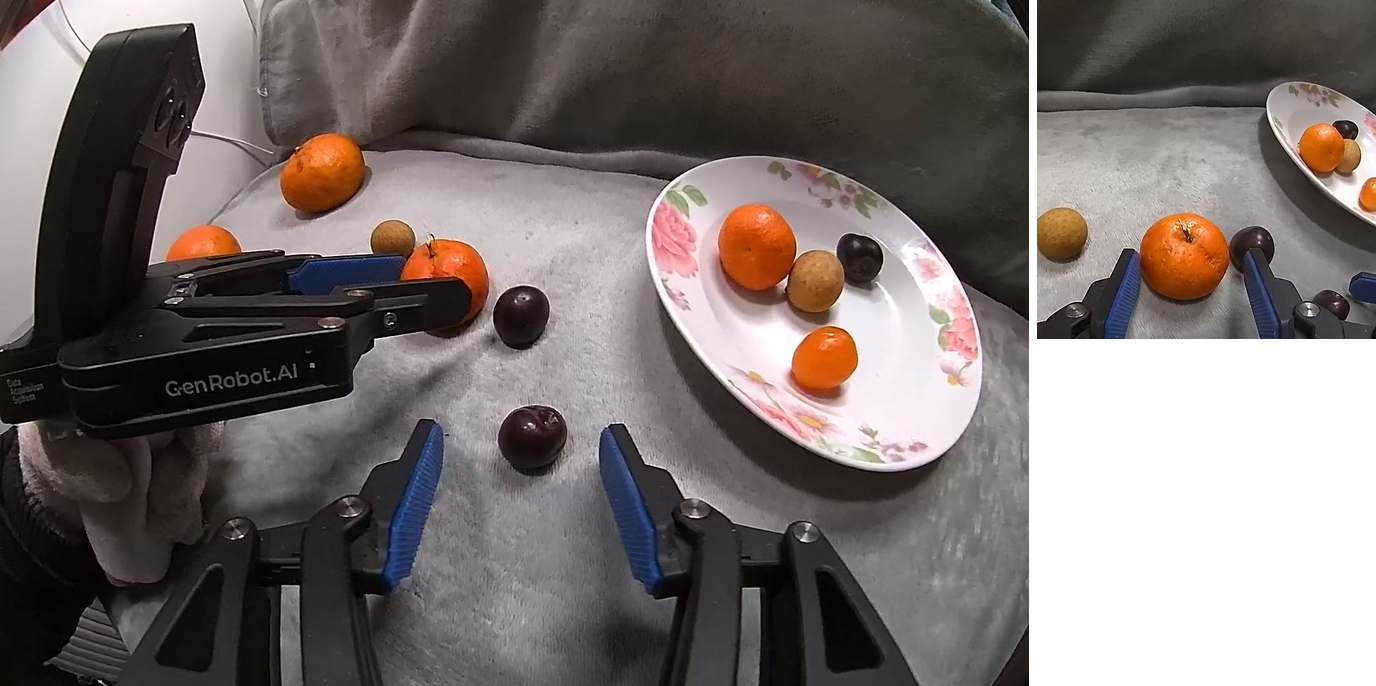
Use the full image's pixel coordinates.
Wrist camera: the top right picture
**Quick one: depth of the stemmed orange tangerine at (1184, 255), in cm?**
11.3 cm.

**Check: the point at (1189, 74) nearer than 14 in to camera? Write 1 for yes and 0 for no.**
1

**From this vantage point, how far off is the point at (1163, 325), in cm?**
11.5 cm.

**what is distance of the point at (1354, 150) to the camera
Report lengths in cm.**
21.5 cm.

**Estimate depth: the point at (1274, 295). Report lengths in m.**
0.086 m.

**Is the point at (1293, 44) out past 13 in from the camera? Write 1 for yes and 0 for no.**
0

